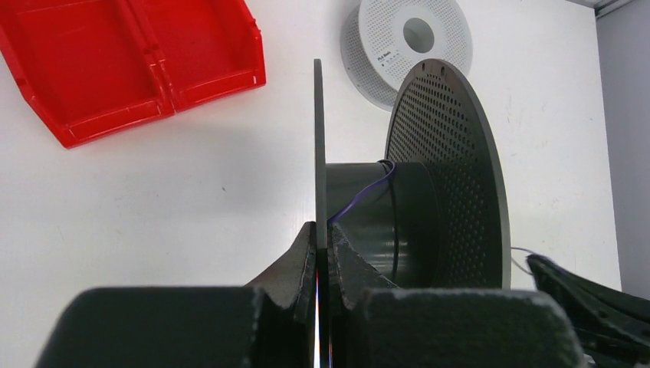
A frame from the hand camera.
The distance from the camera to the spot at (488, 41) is 0.627 metres.
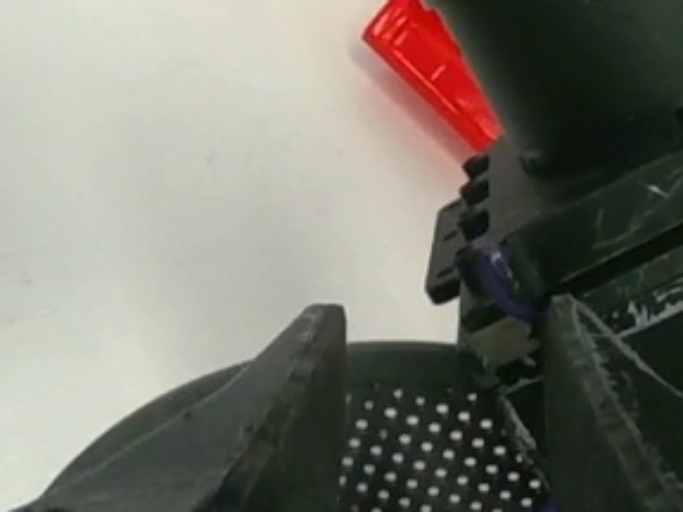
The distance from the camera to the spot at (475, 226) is 0.175 metres.
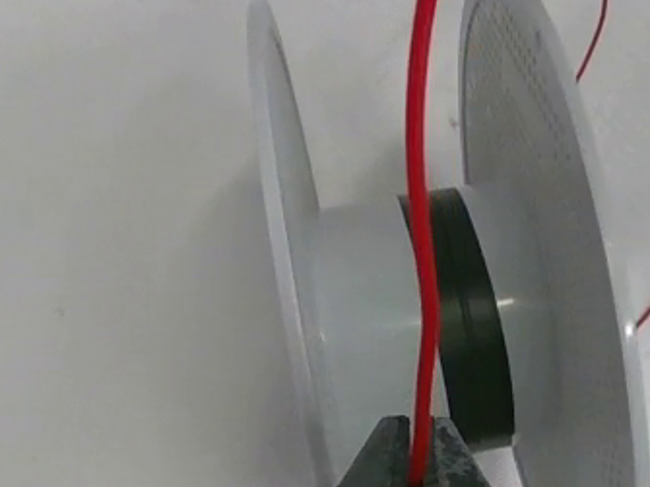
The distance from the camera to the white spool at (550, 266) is 0.201 metres.
